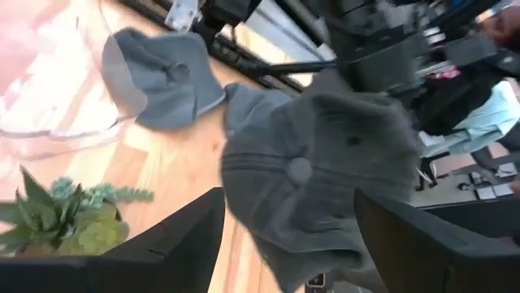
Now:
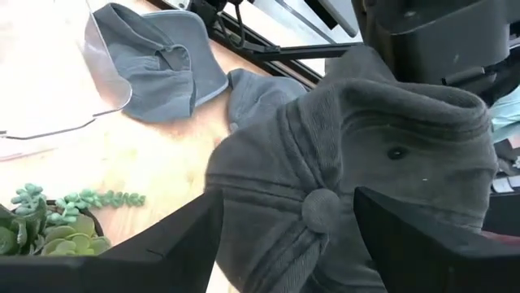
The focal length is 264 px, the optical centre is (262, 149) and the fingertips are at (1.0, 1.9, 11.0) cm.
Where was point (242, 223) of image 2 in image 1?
[247, 183]
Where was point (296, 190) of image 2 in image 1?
[282, 158]
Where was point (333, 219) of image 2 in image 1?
[306, 175]
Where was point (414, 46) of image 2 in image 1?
[361, 70]
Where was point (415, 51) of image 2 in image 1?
[362, 73]
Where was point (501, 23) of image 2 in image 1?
[408, 58]
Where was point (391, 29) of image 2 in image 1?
[347, 59]
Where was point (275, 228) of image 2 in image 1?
[269, 184]
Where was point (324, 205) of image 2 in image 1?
[300, 167]
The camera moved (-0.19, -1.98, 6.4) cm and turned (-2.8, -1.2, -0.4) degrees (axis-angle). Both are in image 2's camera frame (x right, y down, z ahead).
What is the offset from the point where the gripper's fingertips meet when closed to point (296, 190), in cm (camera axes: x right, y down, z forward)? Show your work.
In image 1: (282, 158)
Lens distortion: small
With the camera's turn undone = (282, 158) rotated by (2.8, 1.2, 0.4) degrees = (288, 145)
Parallax in y = 145 - 190 = -45 px
Pixels from centre = 145 - 149 = -4 px
Depth = (focal length · move down - pixels from centre · move ahead) / parallax = (264 · (-1.98) - (-4) · 6.4) / (-45) = (-522.72 - (-25.6)) / (-45) = -497.12 / (-45) = 11.0 cm
Right of the camera = (x - centre x) · depth / focal length = (296 - 262) · 11.0 / 264 = 1.4 cm
Down from the camera = (y - centre y) · depth / focal length = (190 - 149) · 11.0 / 264 = 1.7 cm
Offset = (right, down, depth) - fingertips = (1.4, 1.7, 11.0) - (1.0, 1.9, 11.0) = (0.4, -0.2, 0.0) cm
If I closed now, would that point be between the fingertips? yes
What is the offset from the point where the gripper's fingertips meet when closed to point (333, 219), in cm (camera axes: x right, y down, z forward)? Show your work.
In image 1: (306, 175)
Lens distortion: small
With the camera's turn undone = (306, 175) rotated by (2.8, 1.2, 0.4) degrees = (311, 162)
Parallax in y = 162 - 219 = -57 px
Pixels from centre = 162 - 149 = 13 px
Depth = (focal length · move down - pixels from centre · move ahead) / parallax = (264 · (-1.98) - 13 · 6.4) / (-57) = (-522.72 - 83.2) / (-57) = -605.92 / (-57) = 10.6 cm
Right of the camera = (x - centre x) · depth / focal length = (333 - 262) · 10.6 / 264 = 2.9 cm
Down from the camera = (y - centre y) · depth / focal length = (219 - 149) · 10.6 / 264 = 2.8 cm
Offset = (right, down, depth) - fingertips = (2.9, 2.8, 10.6) - (1.0, 1.9, 11.0) = (1.9, 0.9, -0.4) cm
If I closed now, would that point be between the fingertips? yes
